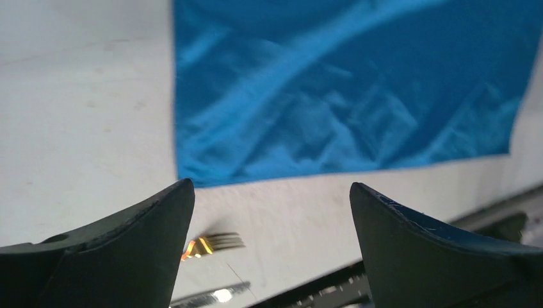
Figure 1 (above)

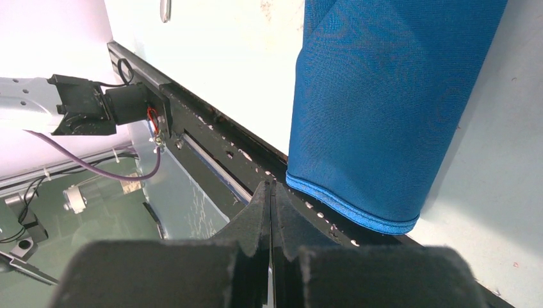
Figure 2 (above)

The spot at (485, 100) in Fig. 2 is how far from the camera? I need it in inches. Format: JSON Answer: {"value_in": 4.3}
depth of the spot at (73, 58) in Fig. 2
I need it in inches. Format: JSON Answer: {"value_in": 25.8}
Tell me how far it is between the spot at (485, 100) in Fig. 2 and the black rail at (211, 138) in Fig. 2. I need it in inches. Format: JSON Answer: {"value_in": 11.0}
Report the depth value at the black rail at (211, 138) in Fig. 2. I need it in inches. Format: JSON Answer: {"value_in": 13.3}
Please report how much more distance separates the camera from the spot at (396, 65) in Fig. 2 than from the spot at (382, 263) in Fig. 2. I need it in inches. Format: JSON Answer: {"value_in": 3.3}
